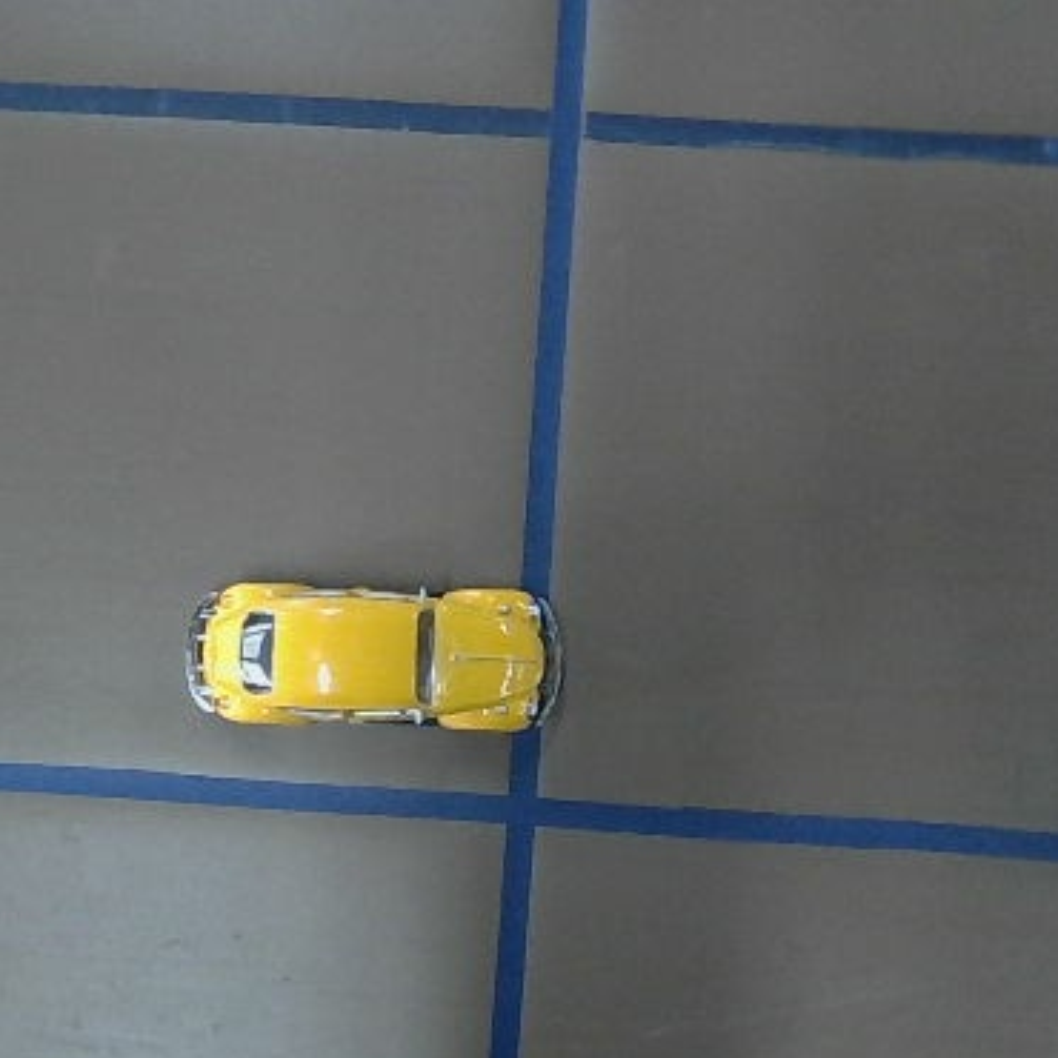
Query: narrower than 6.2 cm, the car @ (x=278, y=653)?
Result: Yes.
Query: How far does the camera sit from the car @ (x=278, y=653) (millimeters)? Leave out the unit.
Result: 429
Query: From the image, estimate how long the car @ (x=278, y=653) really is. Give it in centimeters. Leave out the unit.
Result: 12.8
